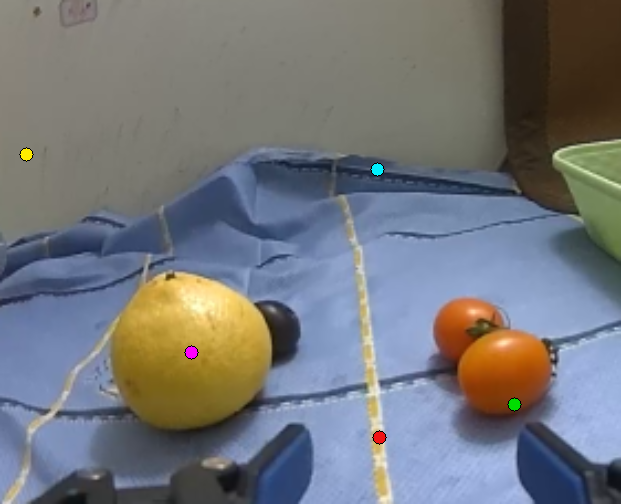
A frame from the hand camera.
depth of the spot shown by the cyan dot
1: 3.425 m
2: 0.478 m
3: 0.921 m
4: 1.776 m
2
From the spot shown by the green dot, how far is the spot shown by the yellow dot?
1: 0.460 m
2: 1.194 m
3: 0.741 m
1
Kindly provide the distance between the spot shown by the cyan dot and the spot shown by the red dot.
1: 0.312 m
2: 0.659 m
1
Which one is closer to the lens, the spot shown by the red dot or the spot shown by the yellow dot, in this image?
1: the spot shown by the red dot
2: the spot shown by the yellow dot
1
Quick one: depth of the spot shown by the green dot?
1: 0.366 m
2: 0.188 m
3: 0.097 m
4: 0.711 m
2
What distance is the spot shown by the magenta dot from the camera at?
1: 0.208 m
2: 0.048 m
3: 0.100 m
1
